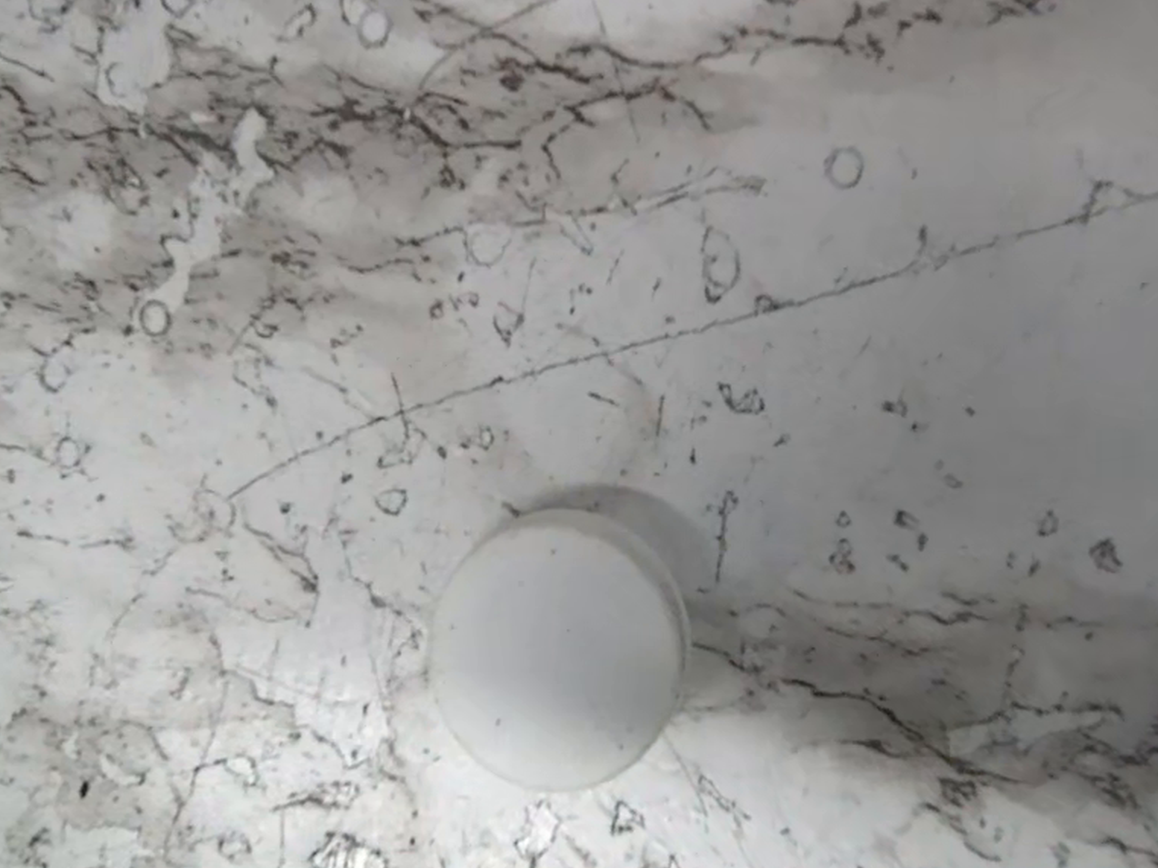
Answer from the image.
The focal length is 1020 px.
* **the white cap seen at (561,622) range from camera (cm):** 14.9
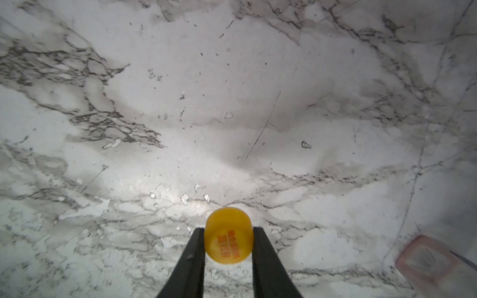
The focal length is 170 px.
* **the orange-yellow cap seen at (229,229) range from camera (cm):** 8.5
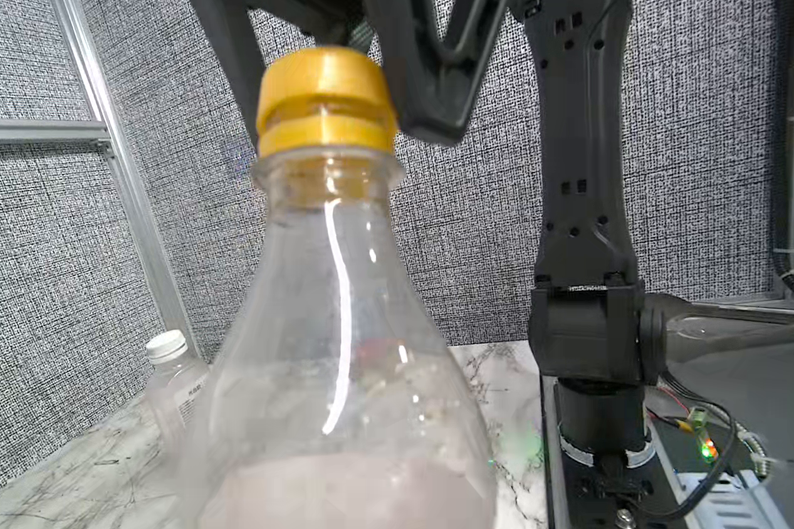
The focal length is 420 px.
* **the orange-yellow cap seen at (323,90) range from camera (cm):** 7.4
